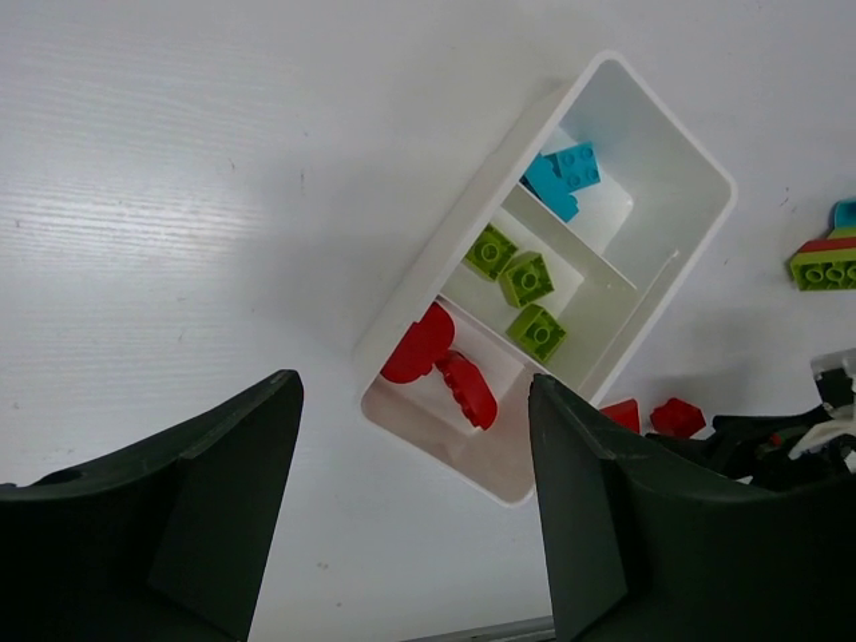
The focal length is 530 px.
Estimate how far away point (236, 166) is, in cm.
34.6
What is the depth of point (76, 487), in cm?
6.7
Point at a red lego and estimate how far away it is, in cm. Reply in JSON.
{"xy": [676, 417], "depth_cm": 46.3}
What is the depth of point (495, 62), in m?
0.381
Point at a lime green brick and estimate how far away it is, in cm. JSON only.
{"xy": [524, 281], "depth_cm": 40.4}
